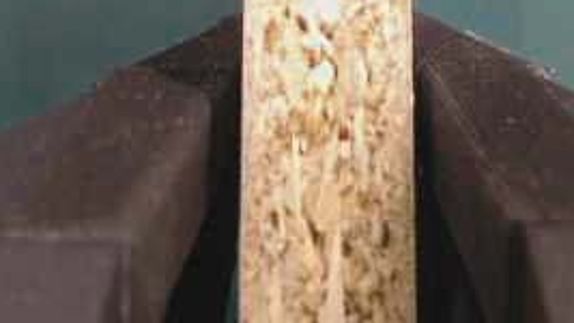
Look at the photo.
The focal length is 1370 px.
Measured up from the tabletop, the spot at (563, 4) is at 0.0 in.
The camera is 6.7 in above the tabletop.
